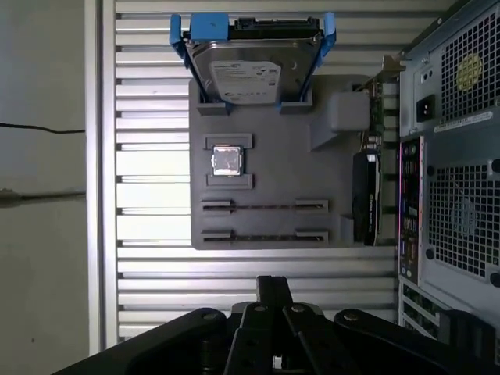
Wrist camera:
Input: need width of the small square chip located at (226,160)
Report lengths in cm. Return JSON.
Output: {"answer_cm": 3.4}
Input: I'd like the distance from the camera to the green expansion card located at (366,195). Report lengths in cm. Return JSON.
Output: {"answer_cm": 29.8}
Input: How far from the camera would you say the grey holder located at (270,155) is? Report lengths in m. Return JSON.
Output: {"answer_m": 0.367}
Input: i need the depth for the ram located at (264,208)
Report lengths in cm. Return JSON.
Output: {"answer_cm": 36.6}
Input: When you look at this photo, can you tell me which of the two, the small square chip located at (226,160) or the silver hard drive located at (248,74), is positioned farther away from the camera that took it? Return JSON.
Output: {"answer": "small square chip"}
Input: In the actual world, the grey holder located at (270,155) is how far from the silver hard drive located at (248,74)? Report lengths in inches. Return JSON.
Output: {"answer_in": 4.6}
